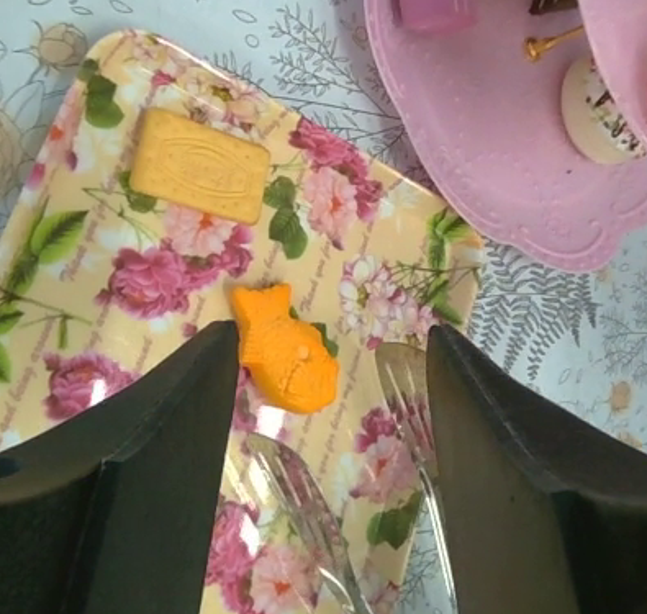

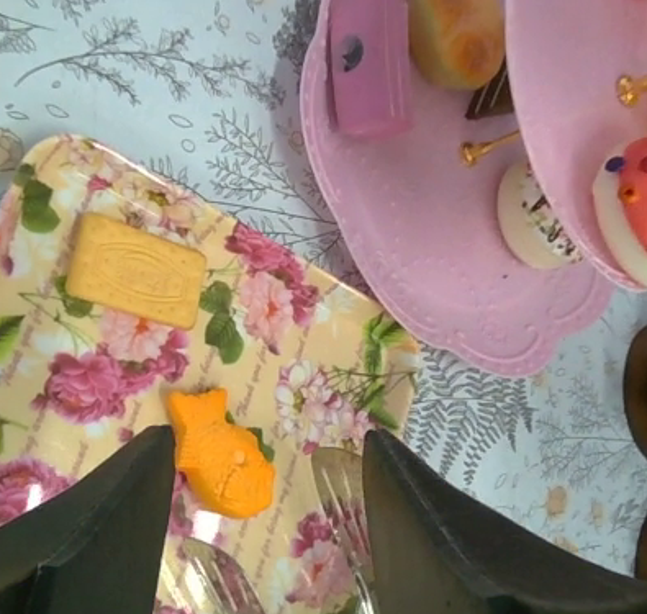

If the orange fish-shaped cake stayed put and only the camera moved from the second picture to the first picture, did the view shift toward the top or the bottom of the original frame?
the bottom
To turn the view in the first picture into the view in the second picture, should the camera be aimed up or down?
up
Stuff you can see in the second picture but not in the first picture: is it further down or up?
up
